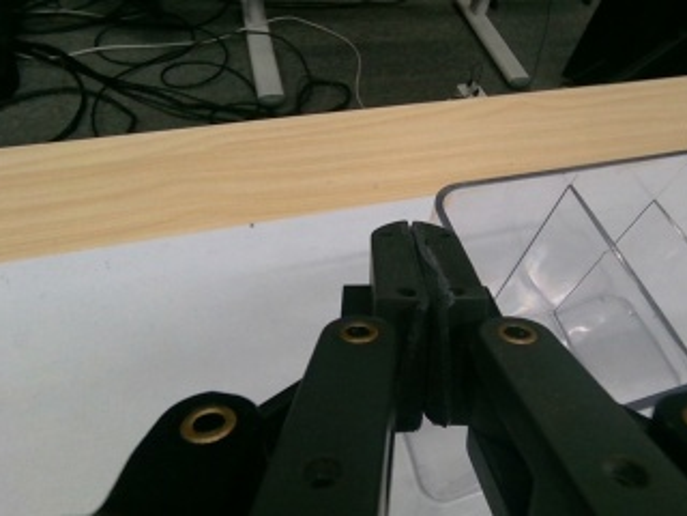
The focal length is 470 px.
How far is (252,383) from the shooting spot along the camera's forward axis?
187mm

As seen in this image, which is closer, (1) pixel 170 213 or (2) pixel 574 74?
(1) pixel 170 213

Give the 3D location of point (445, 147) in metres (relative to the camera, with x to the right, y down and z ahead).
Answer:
(0.067, -0.072, 0.299)

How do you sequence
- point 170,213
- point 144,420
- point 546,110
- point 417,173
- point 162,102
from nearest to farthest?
1. point 144,420
2. point 170,213
3. point 417,173
4. point 546,110
5. point 162,102

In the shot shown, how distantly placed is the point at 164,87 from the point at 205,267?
1.232 metres

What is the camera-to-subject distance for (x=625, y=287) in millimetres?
222

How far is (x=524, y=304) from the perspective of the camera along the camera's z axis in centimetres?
21.5

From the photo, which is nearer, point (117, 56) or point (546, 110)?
point (546, 110)

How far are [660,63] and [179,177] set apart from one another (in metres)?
1.339

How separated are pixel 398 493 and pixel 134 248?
156mm

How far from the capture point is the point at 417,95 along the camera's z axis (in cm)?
132.1

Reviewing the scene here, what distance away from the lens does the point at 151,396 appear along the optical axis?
0.598 ft

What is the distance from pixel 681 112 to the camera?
1.110 feet

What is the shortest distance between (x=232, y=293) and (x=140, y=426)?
6.3cm

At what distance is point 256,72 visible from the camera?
1.291 m

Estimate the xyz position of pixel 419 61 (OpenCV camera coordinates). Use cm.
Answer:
(23.7, -60.6, 141.6)

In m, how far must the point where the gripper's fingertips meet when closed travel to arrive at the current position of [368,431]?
0.060

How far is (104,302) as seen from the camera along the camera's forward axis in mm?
204

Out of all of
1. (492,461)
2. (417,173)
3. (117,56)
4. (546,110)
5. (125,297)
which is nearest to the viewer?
(492,461)

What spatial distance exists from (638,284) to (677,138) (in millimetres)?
170

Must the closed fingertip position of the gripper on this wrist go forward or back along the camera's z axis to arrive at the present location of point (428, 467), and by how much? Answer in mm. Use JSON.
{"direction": "forward", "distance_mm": 60}

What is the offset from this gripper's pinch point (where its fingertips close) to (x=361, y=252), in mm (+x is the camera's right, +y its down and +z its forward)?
(-9, -9, 114)

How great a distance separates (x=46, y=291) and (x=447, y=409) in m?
0.190

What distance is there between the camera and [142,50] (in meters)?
1.359

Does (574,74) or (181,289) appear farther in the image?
(574,74)

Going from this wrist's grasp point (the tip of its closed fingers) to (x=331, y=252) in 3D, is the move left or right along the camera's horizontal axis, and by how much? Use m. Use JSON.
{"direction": "left", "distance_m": 0.024}

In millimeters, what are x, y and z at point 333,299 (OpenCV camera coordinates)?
(-4, 19, 210)
